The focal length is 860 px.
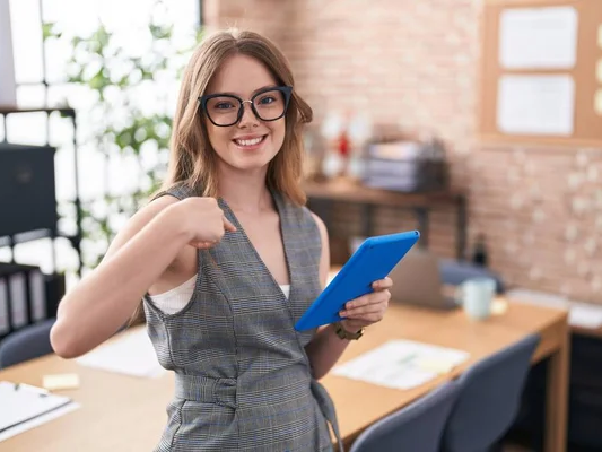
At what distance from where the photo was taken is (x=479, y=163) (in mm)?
4960

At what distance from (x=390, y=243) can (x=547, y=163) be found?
3327 mm

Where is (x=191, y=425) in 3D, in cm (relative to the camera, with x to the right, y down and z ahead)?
(-21, 38, 165)

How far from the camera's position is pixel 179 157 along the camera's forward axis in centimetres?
170

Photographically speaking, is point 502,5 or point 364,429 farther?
point 502,5

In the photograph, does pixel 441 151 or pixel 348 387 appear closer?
pixel 348 387

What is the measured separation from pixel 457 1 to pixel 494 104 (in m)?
0.63

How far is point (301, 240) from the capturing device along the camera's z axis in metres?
1.86

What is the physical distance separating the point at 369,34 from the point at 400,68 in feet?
0.99

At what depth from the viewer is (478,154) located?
4960 mm

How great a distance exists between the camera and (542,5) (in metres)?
4.57

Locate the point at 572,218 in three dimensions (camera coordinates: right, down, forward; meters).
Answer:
(1.47, -0.04, 4.64)

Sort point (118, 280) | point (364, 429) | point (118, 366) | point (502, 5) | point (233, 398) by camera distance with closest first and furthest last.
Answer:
point (118, 280) < point (233, 398) < point (364, 429) < point (118, 366) < point (502, 5)

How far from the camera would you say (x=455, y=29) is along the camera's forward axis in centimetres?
494

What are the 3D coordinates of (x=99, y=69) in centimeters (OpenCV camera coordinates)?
(-101, -78, 432)

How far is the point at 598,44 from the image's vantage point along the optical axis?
14.4 ft

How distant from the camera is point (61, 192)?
4529 mm

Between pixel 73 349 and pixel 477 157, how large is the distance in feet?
12.7

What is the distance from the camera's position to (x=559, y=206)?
468 cm

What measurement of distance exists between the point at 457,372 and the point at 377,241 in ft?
4.02

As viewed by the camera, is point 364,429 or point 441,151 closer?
point 364,429

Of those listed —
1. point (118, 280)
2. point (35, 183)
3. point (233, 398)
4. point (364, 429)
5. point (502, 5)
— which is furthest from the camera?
point (502, 5)

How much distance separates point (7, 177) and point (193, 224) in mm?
2225
